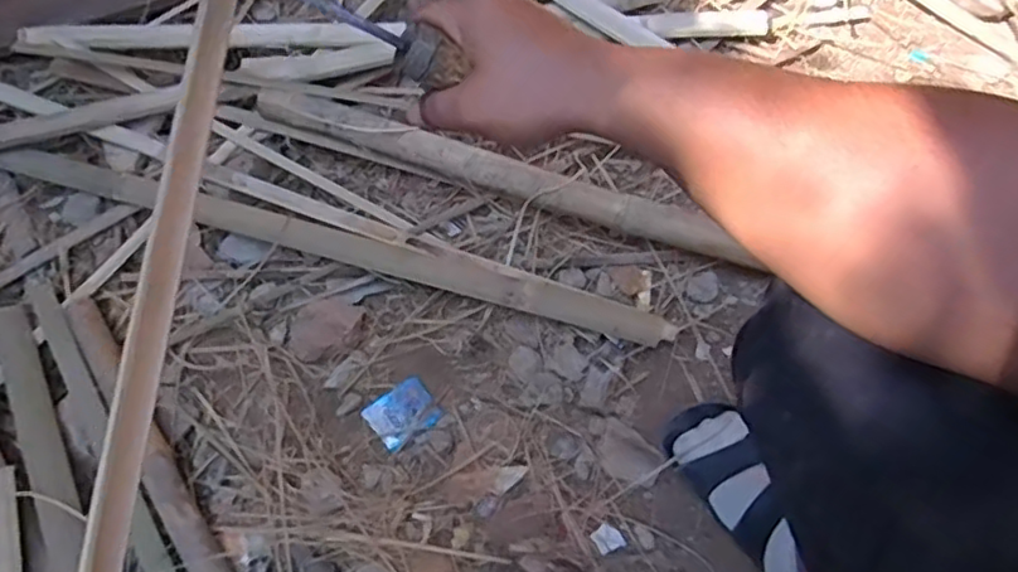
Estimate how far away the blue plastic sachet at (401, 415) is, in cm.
82.0
